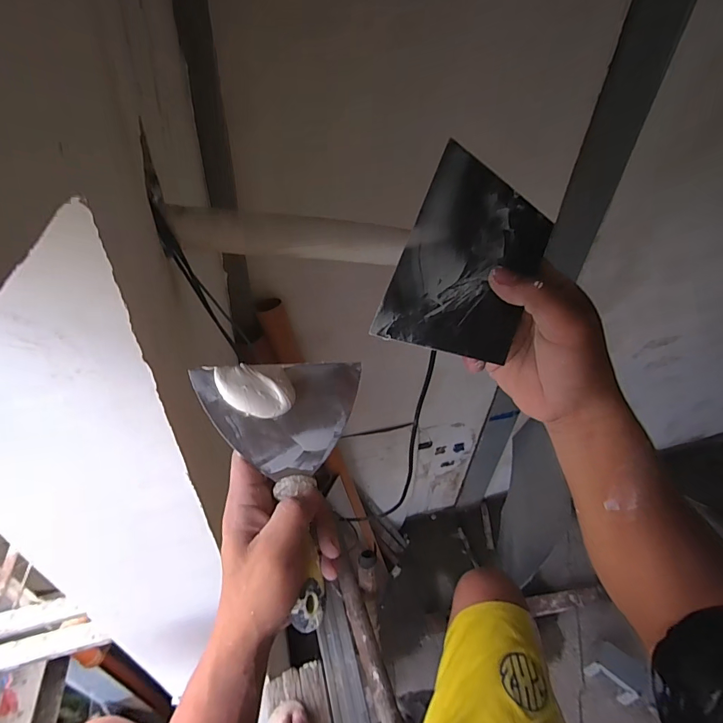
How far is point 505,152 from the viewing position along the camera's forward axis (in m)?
1.547

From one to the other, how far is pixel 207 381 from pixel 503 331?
0.222m

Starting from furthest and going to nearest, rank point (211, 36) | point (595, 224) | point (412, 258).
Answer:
1. point (595, 224)
2. point (211, 36)
3. point (412, 258)

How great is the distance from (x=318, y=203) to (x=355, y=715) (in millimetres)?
1373

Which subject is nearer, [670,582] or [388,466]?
[670,582]

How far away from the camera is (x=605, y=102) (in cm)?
146.1

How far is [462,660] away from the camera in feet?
1.943

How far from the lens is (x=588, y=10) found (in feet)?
4.090

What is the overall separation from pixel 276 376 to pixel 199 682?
8.47 inches

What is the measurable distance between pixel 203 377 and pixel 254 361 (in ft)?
3.853

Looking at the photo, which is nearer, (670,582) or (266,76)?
(670,582)

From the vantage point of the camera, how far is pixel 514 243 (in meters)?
0.289

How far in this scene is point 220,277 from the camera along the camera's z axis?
1.319m

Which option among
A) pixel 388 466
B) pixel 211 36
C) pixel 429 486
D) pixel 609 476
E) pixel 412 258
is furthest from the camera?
pixel 429 486

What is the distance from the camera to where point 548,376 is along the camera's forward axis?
283mm

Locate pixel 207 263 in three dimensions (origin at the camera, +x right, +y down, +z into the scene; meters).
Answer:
(-0.486, -0.308, 1.271)

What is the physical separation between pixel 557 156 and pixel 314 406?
1.602 metres

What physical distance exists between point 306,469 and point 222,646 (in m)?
0.127

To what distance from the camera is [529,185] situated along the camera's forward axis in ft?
5.138

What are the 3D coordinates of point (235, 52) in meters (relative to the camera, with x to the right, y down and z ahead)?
(-0.323, -0.792, 1.037)

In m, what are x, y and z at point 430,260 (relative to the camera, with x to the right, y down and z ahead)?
(0.046, -0.068, 0.273)

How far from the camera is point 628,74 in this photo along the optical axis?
4.508 ft

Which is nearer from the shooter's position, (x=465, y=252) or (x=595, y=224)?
(x=465, y=252)
